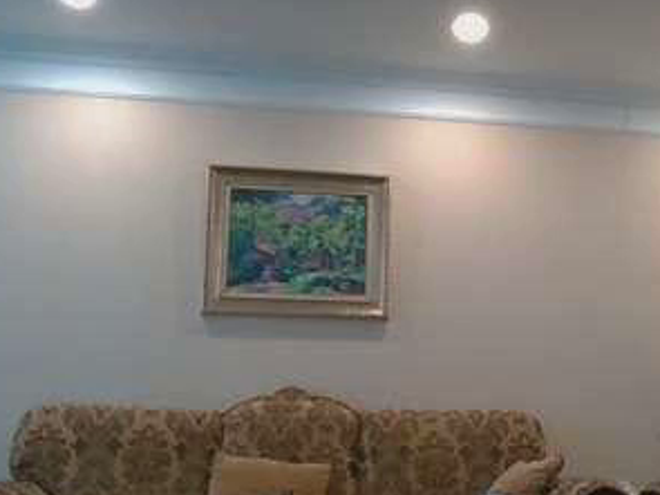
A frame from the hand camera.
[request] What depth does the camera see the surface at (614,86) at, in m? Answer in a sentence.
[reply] It's about 4.21m away.
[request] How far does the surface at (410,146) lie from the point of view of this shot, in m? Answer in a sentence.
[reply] The depth is 4.10m.
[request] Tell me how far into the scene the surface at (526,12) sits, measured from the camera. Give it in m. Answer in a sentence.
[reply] Its depth is about 3.62m.
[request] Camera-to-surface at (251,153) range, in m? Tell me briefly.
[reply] 4.04m, roughly.
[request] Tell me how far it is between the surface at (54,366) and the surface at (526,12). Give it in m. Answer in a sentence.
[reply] I get 2.42m.
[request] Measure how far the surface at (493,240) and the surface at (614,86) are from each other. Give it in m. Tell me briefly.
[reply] ~1.01m
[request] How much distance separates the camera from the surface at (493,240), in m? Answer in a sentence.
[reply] I'd estimate 4.02m.
